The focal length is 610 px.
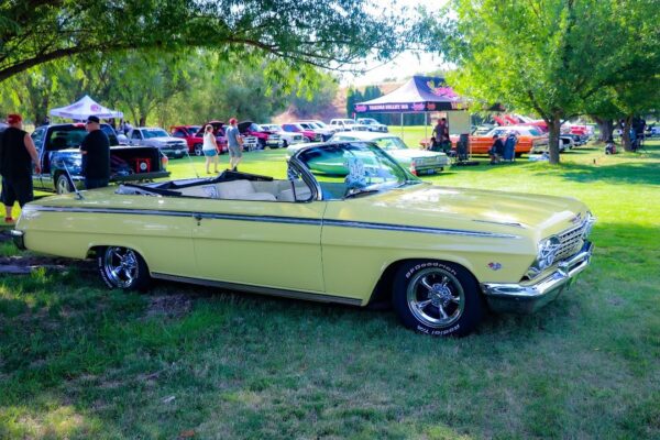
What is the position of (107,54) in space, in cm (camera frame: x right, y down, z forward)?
(-298, -221, 820)

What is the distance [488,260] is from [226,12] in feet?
16.1

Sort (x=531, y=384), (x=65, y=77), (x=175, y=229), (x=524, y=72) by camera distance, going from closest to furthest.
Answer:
(x=531, y=384)
(x=175, y=229)
(x=65, y=77)
(x=524, y=72)

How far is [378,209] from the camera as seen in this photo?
15.6ft

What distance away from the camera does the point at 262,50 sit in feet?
29.1

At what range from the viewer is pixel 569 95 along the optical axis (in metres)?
17.9

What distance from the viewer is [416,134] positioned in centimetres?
4841

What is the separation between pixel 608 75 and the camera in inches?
703

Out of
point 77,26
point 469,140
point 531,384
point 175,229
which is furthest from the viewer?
point 469,140

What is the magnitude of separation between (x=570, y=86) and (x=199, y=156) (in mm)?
18526

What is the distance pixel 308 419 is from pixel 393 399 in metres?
0.55

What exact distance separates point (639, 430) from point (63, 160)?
39.1ft

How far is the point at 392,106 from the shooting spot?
2267cm

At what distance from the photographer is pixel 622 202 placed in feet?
38.0

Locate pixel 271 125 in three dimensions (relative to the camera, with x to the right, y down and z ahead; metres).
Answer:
(-4.05, -6.48, 42.28)

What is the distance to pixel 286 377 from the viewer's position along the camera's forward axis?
4047 mm

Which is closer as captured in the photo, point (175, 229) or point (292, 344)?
point (292, 344)

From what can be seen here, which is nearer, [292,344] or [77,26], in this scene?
[292,344]

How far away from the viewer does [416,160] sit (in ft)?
57.2

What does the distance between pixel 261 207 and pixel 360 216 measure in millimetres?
903

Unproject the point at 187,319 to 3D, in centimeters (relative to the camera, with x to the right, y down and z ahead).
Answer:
(-120, 84, 516)

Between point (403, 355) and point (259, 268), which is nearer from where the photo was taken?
point (403, 355)

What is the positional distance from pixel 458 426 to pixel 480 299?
4.18 feet
